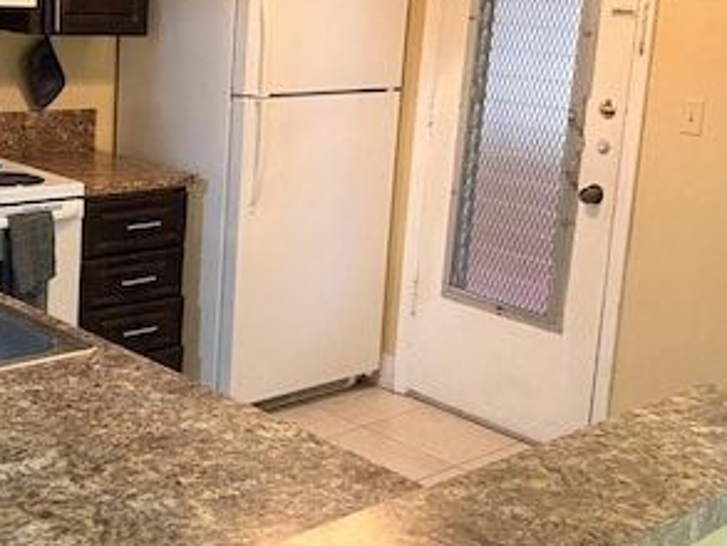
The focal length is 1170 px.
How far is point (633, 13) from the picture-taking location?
392cm

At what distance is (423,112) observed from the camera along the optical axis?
14.8 feet

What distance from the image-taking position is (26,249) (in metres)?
3.50

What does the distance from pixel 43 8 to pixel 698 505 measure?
3.04 meters

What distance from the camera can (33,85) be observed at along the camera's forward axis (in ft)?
13.7

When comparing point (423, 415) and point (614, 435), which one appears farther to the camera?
point (423, 415)

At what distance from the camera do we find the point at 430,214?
15.0 feet

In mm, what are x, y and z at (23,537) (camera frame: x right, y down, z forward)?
(-324, 252, 1108)

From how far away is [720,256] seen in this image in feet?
12.7

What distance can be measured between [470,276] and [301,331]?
2.19 feet

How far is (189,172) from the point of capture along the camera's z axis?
417 cm

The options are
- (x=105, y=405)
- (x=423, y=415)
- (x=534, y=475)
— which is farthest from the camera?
(x=423, y=415)

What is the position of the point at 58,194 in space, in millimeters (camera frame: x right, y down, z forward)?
(-965, -245, 3623)

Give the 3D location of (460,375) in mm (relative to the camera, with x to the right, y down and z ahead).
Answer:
(358, 386, 4604)

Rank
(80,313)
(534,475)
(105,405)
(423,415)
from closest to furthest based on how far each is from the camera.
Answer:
(534,475) → (105,405) → (80,313) → (423,415)

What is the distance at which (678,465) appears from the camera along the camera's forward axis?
1.46 metres

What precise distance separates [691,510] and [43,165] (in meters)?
3.22

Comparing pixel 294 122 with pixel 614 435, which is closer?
pixel 614 435

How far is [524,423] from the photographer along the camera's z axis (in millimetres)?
4440

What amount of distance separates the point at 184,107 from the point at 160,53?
0.80 feet

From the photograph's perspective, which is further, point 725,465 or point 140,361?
point 140,361

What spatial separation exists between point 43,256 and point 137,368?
1.79m

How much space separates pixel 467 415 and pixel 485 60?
4.40 feet
